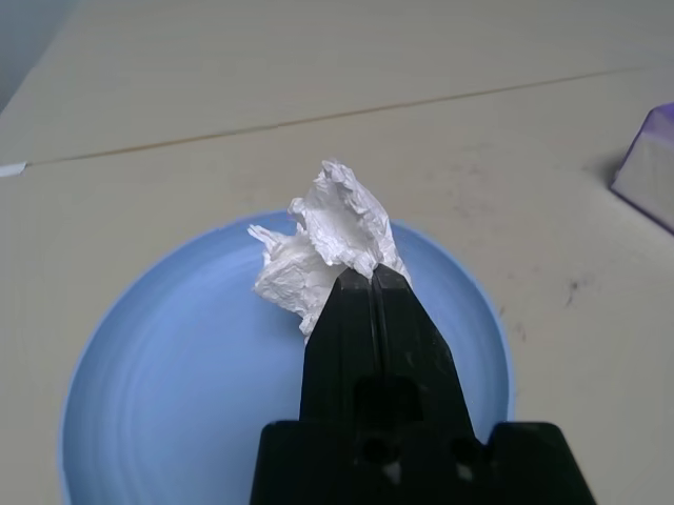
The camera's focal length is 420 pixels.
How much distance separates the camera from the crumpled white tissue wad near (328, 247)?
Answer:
5.3 in
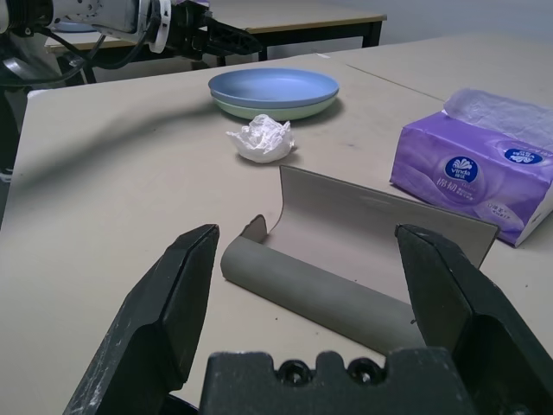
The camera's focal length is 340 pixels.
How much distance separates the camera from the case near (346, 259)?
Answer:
10.1 in
